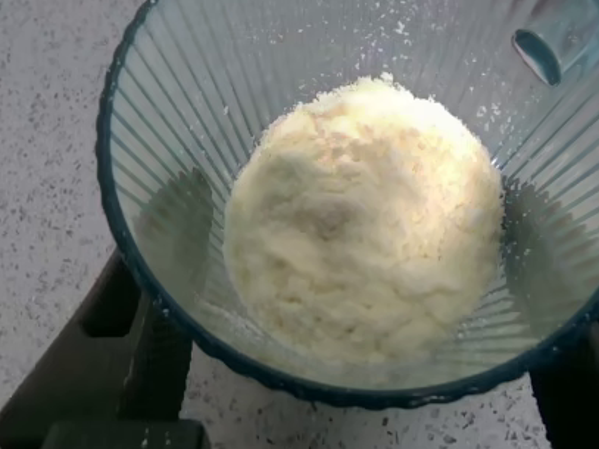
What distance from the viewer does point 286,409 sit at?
7.91 inches

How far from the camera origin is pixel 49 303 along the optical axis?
23.7 cm

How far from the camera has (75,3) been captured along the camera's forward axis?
315 millimetres

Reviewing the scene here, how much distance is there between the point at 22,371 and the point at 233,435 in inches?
4.20

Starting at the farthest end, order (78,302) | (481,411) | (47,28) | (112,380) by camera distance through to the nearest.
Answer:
1. (47,28)
2. (78,302)
3. (481,411)
4. (112,380)

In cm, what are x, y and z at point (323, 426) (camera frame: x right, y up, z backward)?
(1.0, -8.3, -19.6)

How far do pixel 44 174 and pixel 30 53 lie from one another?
9.6 centimetres

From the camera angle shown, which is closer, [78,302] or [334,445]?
[334,445]

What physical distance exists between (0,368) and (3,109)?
157 millimetres

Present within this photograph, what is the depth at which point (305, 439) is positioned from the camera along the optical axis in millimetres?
195

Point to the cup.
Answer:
(215, 53)

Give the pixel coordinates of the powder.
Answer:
[362,230]

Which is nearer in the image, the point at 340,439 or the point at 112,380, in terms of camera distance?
the point at 112,380

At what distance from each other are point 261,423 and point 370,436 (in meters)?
0.045

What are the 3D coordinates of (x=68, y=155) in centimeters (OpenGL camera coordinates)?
(-13.0, 3.9, -26.9)

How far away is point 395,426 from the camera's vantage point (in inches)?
7.56

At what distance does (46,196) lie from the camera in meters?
0.261

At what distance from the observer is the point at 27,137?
0.916ft

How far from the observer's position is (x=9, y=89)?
0.296 m
